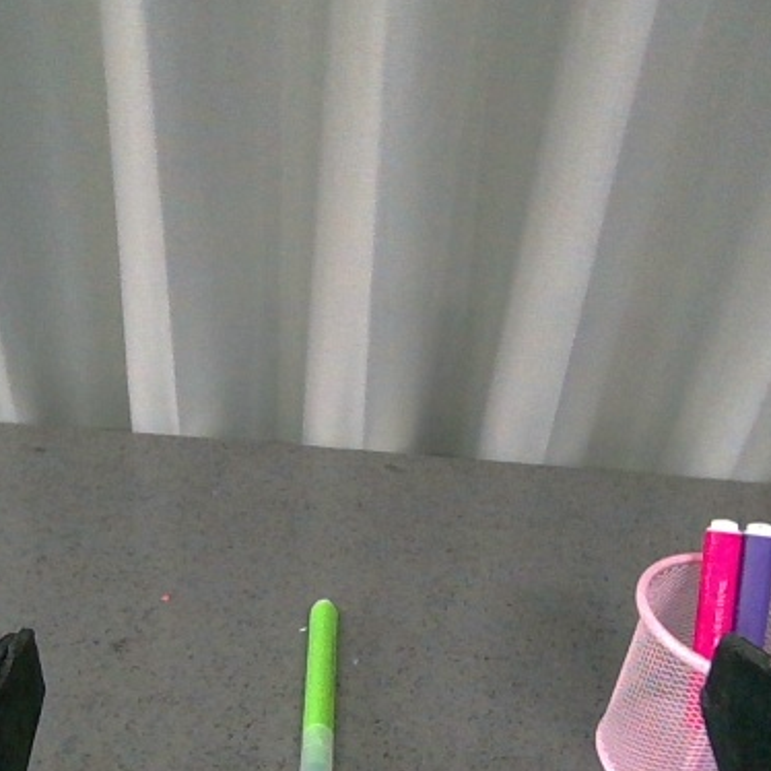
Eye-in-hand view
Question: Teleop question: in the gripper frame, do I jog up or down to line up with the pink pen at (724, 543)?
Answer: down

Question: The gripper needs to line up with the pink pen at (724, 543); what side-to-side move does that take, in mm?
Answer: right 175 mm

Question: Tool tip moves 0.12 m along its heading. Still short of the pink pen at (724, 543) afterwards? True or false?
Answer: true

